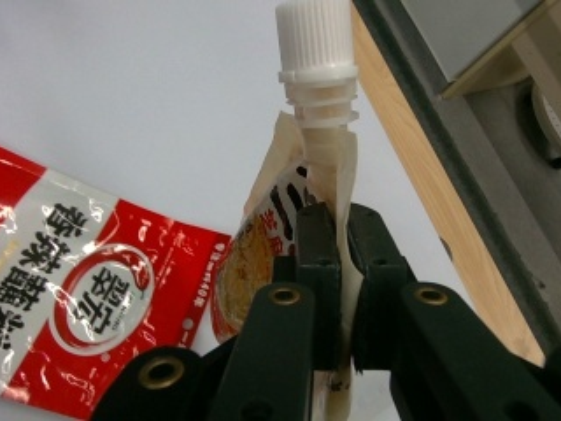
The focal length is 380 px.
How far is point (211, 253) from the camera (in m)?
0.316
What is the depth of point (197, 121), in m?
0.376
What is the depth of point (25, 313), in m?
0.262
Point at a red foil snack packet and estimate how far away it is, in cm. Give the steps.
Position in the image: (71, 274)
Edges: (3, 395), (86, 186)
Span in pixels = √((86 - 3)² + (395 - 186)²) = 225 px
True span ≈ 15.4 cm
Distance from the camera = focal length · true span / span in pixels = 380 · 15.4 / 225 = 26.0 cm
